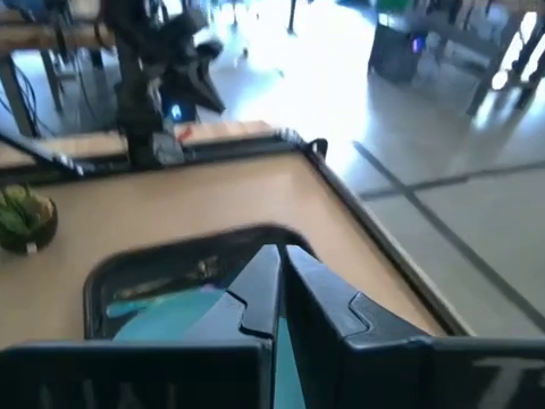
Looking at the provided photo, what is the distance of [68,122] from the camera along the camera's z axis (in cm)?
240.0

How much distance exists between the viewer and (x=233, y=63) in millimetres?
3923

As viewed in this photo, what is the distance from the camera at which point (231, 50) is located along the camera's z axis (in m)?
4.260

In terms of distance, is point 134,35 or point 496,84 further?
point 496,84

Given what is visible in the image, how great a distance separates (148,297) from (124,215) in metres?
0.186

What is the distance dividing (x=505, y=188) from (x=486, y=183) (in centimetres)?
11.9

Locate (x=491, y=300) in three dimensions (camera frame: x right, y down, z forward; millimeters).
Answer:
(1009, 444, 1738)

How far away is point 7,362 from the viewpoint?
1.25 inches

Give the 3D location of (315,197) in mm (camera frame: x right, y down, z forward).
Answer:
(87, -16, 772)

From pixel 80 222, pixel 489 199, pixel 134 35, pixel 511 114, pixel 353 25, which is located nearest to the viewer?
pixel 134 35

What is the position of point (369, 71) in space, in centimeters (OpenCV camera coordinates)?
(105.9, -146.9, 406.3)

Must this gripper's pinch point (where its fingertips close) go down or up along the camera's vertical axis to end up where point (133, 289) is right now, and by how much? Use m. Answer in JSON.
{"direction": "down", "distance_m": 0.112}

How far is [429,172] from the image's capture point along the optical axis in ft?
8.452

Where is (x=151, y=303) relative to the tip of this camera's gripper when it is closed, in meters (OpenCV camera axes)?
(-0.187, 0.131, 0.430)

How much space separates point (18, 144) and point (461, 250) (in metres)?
2.026

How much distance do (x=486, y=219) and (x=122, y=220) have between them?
2204 mm

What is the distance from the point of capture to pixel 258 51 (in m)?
4.278

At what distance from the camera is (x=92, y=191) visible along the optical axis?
0.703 m

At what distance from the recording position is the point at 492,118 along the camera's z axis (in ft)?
11.001

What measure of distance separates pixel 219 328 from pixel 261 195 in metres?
0.697

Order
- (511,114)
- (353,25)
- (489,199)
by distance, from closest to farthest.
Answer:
(489,199), (511,114), (353,25)

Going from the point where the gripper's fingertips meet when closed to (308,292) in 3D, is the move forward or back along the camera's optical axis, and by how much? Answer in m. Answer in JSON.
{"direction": "back", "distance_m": 0.035}

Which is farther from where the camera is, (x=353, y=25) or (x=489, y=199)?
(x=353, y=25)

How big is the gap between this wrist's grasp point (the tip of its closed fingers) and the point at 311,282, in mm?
31

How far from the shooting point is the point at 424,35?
11.744 ft

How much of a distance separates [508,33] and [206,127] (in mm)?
3347

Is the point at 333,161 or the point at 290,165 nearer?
the point at 290,165
